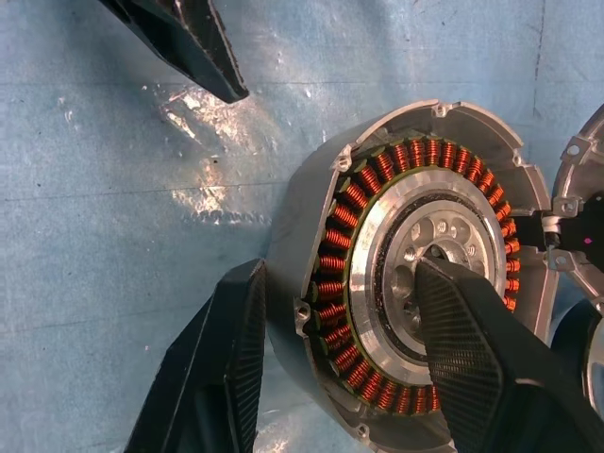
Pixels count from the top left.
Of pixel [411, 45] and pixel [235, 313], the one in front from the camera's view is pixel [235, 313].
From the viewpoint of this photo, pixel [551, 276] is 12 cm away.
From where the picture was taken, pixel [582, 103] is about 17 cm away.
